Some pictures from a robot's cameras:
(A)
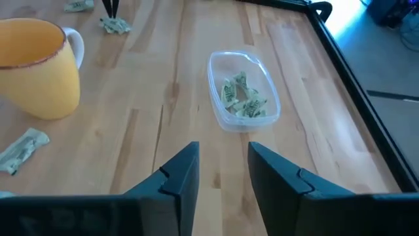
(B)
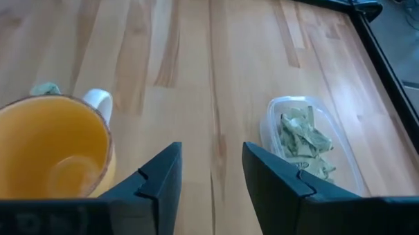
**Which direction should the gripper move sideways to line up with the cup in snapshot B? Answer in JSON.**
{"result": "left"}

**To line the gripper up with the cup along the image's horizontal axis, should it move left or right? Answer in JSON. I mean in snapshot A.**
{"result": "left"}

